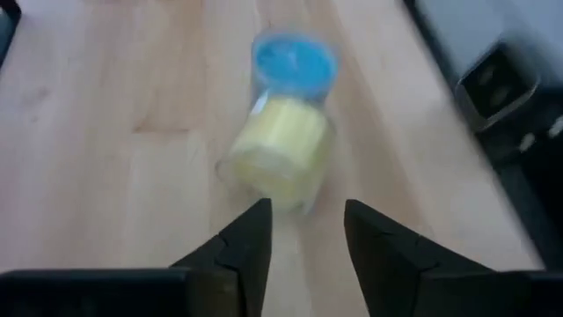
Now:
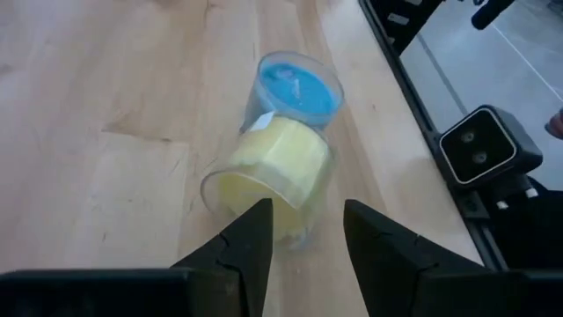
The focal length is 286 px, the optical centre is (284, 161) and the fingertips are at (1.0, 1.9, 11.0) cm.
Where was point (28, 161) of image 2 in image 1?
[76, 170]
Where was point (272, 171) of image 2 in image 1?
[272, 153]
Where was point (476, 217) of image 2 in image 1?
[505, 155]
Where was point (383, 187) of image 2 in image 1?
[397, 138]
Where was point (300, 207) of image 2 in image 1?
[303, 179]
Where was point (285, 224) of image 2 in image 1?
[292, 195]
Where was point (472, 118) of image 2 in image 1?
[488, 59]
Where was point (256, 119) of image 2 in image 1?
[255, 102]
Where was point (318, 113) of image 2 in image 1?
[316, 81]
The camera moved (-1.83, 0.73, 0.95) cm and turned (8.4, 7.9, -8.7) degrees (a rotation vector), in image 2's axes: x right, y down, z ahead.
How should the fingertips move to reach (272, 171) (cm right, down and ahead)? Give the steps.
In image 1: (272, 153)
Lens distortion: small
With the camera's turn undone = (272, 153) rotated by (-8.4, -7.9, 8.7) degrees = (230, 190)
Parallax in x = 230 - 272 = -42 px
Pixels from centre = 230 - 284 = -54 px
Depth = (focal length * move right - pixels from centre * move ahead) / parallax = (286 * (-1.83) - (-54) * 0.95) / (-42) = (-523.38 - (-51.3)) / (-42) = -472.08 / (-42) = 11.2 cm
Right of the camera = (x - centre x) * depth / focal length = (272 - 284) * 11.2 / 286 = -0.5 cm
Down from the camera = (y - centre y) * depth / focal length = (171 - 161) * 11.2 / 286 = 0.4 cm
Offset = (right, down, depth) - fingertips = (-0.5, 0.4, 11.2) - (1.0, 1.9, 11.0) = (-1.5, -1.5, 0.2) cm
Between the fingers? maybe
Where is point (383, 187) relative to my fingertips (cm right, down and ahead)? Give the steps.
In image 1: (397, 138)
Lens distortion: small
With the camera's turn undone = (397, 138) rotated by (-8.4, -7.9, 8.7) degrees = (353, 194)
Parallax in x = 353 - 383 = -30 px
Pixels from centre = 353 - 284 = 69 px
Depth = (focal length * move right - pixels from centre * move ahead) / parallax = (286 * (-1.83) - 69 * 0.95) / (-30) = (-523.38 - 65.55) / (-30) = -588.93 / (-30) = 19.6 cm
Right of the camera = (x - centre x) * depth / focal length = (383 - 284) * 19.6 / 286 = 6.8 cm
Down from the camera = (y - centre y) * depth / focal length = (187 - 161) * 19.6 / 286 = 1.8 cm
Offset = (right, down, depth) - fingertips = (6.8, 1.8, 19.6) - (1.0, 1.9, 11.0) = (5.8, -0.1, 8.6) cm
Between the fingers? no
